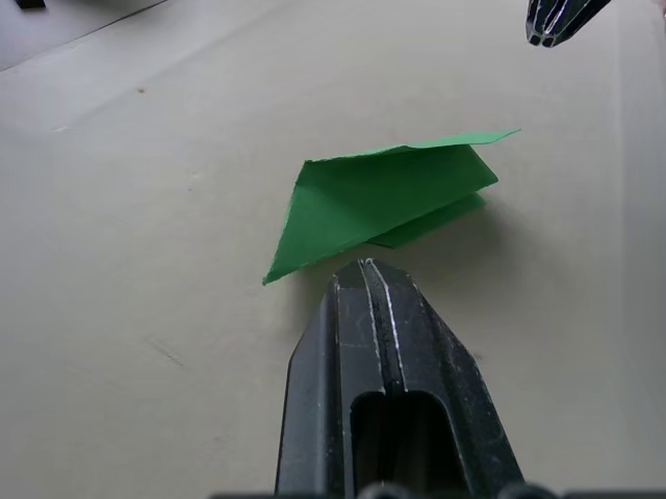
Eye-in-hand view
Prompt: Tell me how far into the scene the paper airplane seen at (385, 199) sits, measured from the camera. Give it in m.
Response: 0.163

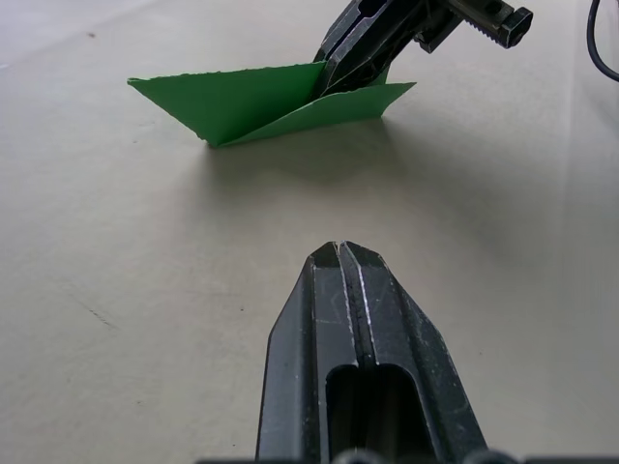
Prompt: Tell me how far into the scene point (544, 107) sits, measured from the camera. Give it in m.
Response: 0.268

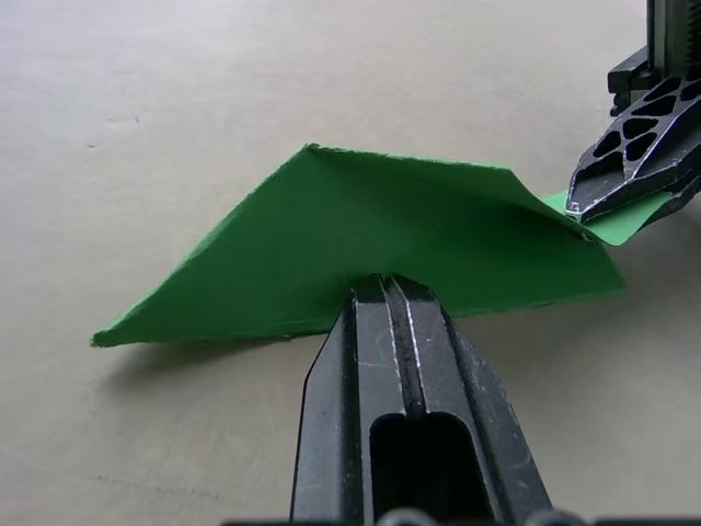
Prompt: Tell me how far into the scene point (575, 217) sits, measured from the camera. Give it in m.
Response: 0.118

